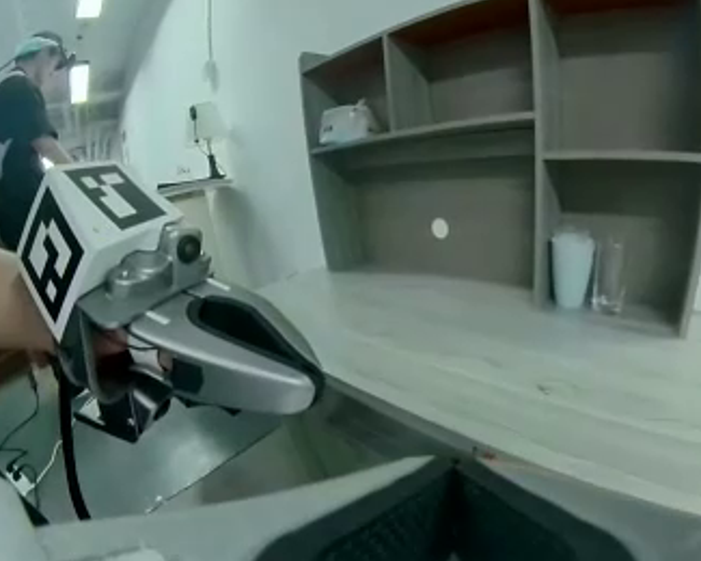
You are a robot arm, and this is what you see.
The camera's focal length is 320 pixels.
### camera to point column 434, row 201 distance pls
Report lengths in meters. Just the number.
0.775

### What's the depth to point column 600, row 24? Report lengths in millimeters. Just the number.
375

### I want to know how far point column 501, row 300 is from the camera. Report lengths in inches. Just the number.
23.1

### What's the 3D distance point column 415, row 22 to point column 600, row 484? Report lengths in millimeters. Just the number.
773

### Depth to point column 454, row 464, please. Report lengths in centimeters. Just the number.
9.8

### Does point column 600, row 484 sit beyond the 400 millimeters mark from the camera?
No.

